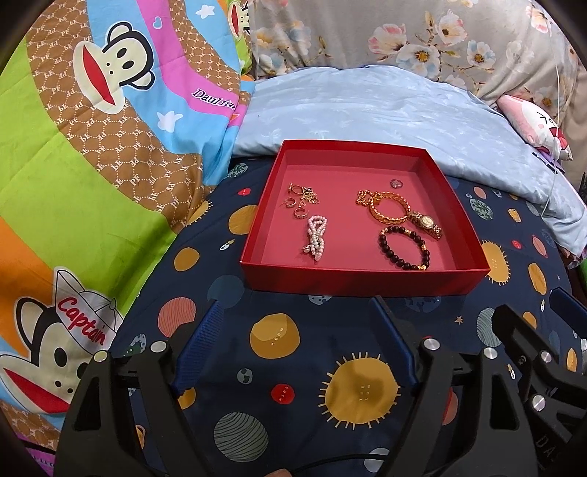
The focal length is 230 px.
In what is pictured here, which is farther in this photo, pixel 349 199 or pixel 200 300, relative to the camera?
pixel 349 199

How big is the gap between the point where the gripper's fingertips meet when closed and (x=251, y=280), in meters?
0.086

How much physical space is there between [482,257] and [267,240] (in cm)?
24.3

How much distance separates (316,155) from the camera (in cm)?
35.0

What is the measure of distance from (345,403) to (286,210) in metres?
0.235

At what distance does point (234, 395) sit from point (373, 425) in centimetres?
12.0

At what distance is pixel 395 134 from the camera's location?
1.232 ft

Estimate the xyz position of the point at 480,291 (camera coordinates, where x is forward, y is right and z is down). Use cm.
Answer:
(19.1, 21.6, 6.1)

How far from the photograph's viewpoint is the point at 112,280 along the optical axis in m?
0.193

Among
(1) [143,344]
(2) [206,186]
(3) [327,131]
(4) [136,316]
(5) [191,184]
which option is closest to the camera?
(1) [143,344]

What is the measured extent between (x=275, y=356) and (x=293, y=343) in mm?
20

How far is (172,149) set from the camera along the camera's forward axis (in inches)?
13.55

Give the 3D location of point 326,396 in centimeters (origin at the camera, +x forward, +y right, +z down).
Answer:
(15.1, 2.6, 12.9)

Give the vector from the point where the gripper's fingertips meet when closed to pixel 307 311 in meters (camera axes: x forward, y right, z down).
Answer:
(0.074, 0.013, 0.034)

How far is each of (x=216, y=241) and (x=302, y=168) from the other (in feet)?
0.600

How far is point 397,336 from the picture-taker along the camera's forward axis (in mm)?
76

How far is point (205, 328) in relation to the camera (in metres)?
0.087

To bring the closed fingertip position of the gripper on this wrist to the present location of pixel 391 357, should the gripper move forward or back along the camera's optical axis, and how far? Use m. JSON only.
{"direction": "back", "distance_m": 0.053}

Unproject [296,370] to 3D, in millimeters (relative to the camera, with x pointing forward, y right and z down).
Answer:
(168, 2, 111)

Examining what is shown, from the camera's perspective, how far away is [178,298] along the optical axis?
0.221m

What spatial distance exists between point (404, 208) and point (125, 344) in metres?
0.392

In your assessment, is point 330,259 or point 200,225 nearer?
point 330,259

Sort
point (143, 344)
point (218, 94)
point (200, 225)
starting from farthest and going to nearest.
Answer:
point (218, 94) > point (200, 225) > point (143, 344)

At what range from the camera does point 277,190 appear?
0.309 meters

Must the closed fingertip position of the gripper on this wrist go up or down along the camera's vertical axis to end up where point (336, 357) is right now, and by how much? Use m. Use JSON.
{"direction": "down", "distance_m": 0.068}

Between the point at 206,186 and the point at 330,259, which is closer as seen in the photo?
the point at 330,259

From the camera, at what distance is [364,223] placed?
27.3cm
